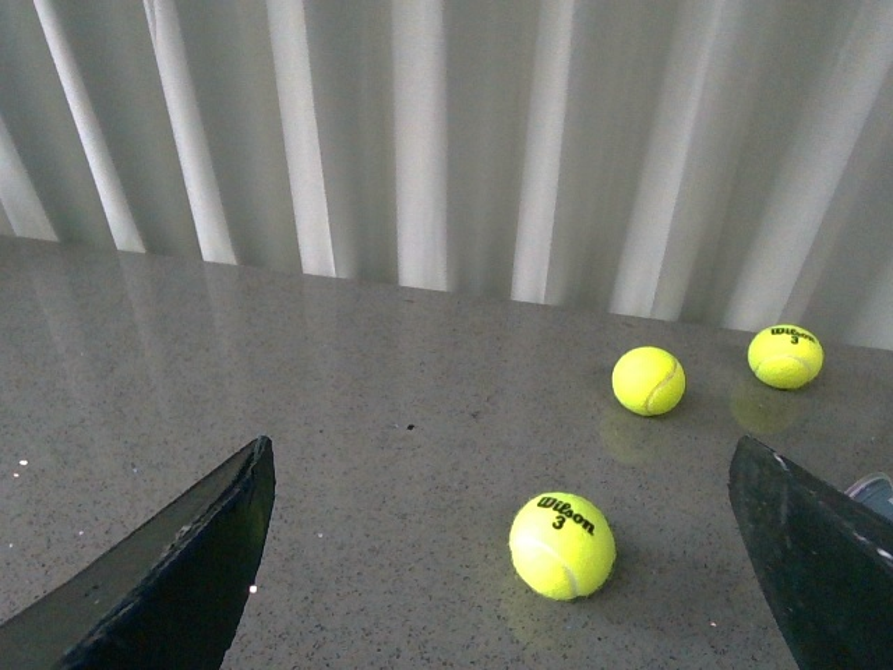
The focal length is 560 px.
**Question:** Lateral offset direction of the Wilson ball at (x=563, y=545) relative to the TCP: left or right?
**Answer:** right

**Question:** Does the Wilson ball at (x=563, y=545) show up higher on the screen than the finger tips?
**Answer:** no

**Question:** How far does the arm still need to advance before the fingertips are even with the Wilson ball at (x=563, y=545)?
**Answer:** 16.3cm

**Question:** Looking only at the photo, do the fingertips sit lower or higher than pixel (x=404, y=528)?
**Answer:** higher

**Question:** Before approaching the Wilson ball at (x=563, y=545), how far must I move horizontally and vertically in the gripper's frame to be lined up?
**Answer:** 6.5cm right; 21.7cm down

